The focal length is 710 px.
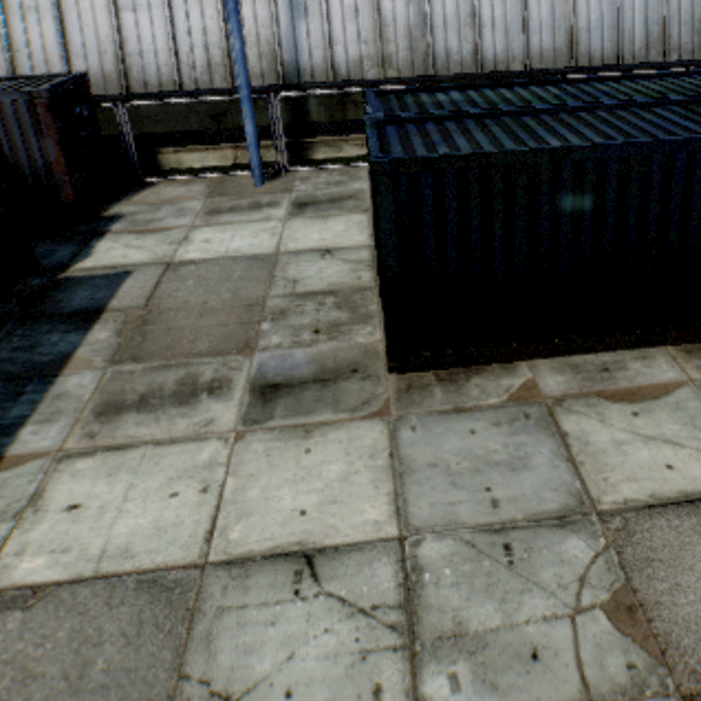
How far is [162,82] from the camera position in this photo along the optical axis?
2023 centimetres

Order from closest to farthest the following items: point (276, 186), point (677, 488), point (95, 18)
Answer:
point (677, 488), point (276, 186), point (95, 18)

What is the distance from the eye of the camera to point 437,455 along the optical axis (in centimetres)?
822

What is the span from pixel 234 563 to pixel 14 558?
2.21m

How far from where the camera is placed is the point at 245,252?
14331mm

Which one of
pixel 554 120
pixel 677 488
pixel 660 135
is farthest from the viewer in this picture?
pixel 554 120

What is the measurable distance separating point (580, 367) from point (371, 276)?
15.0ft

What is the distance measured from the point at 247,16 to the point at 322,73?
256cm

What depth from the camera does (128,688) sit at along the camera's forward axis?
246 inches

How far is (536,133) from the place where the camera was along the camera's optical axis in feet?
30.8

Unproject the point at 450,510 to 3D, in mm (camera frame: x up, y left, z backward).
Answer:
(-1618, -1074, -7435)

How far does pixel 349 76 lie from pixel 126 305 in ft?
35.9

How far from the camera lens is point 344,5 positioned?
63.9ft

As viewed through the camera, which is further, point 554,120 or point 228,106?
point 228,106

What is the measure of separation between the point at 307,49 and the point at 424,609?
17409mm

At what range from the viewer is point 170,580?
7.17 m

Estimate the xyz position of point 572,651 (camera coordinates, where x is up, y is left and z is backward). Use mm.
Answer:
(-2432, -1838, -5873)

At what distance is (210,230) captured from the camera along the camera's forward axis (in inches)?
617

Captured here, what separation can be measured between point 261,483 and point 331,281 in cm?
532

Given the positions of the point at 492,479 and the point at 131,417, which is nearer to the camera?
the point at 492,479

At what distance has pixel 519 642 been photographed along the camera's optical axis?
19.8 feet

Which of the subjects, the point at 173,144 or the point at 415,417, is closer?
the point at 415,417

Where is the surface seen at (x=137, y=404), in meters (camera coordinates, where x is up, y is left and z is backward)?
(-0.65, 2.71, -9.90)
